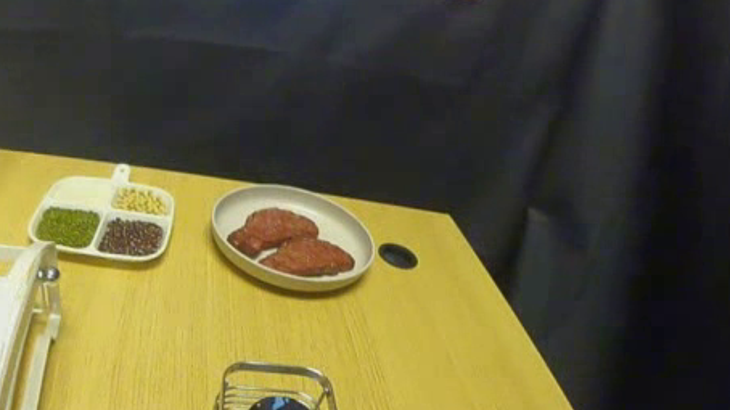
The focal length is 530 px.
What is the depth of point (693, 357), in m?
0.723
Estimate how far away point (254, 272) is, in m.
0.549
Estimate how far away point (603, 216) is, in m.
0.898
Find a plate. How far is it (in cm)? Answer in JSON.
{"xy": [251, 198], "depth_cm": 67.9}
